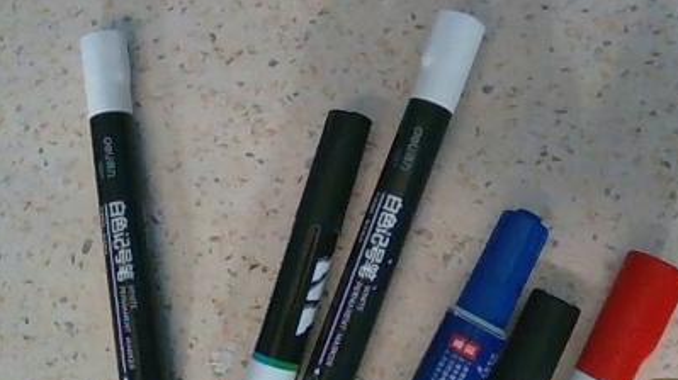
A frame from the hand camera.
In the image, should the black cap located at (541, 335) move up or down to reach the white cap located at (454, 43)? up
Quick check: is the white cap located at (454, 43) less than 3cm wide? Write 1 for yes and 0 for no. 1
